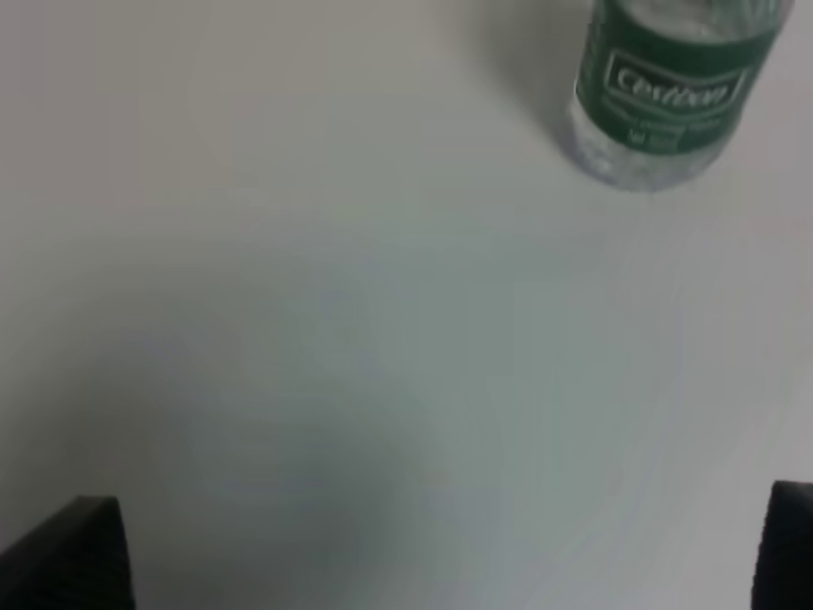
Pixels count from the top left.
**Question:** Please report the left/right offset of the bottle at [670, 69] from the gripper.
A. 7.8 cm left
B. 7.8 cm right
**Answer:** B. 7.8 cm right

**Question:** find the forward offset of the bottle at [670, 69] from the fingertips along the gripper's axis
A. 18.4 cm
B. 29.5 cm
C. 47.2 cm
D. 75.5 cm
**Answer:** A. 18.4 cm

